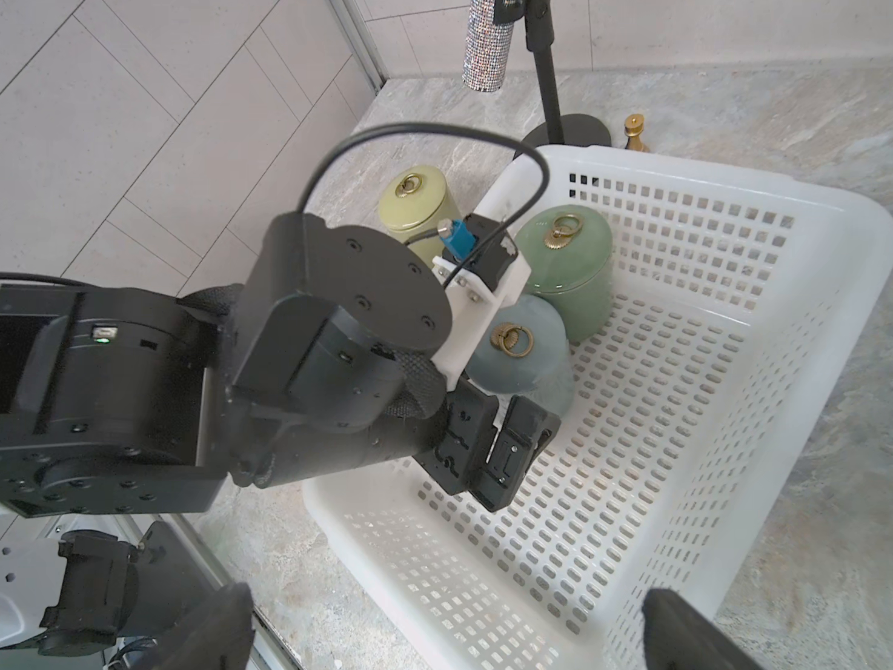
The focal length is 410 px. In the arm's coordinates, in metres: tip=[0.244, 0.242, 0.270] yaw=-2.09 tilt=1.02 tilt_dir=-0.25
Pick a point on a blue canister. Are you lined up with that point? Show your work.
Blue canister: at (520, 361)
Spot straight below the gripper: (587, 608)
Gap right in the picture ≈ -0.013 m
Gap up in the picture ≈ 0.147 m
Picture right, in the arm's axes = (cos(yaw), sin(yaw)) = (cos(-2.09), sin(-2.09)) = (-0.496, -0.868)
Picture up, in the arm's axes = (-sin(yaw), cos(yaw)) = (0.868, -0.496)
Move = gap right * picture right + gap up * picture up = -0.013 * (-0.496, -0.868) + 0.147 * (0.868, -0.496) = (0.134, -0.062) m
Target = tip + move = (0.244, 0.242) + (0.134, -0.062) = (0.378, 0.180) m
Distance to move = sqrt(0.134^2 + (-0.062)^2) = 0.148 m
Lined up (within 0.02 m)? 0.148 >= 0.02, so no
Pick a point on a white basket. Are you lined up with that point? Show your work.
White basket: at (755, 260)
Spot straight below the gripper: (587, 608)
Gap right in the picture ≈ 0.159 m
Gap up in the picture ≈ 0.211 m
Picture right, in the arm's axes = (cos(yaw), sin(yaw)) = (cos(-2.09), sin(-2.09)) = (-0.496, -0.868)
Picture up, in the arm's axes = (-sin(yaw), cos(yaw)) = (0.868, -0.496)
Move = gap right * picture right + gap up * picture up = 0.159 * (-0.496, -0.868) + 0.211 * (0.868, -0.496) = (0.104, -0.243) m
Target = tip + move = (0.244, 0.242) + (0.104, -0.243) = (0.348, -0.001) m
Distance to move = sqrt(0.104^2 + (-0.243)^2) = 0.264 m
Lined up (within 0.02 m)? 0.264 >= 0.02, so no
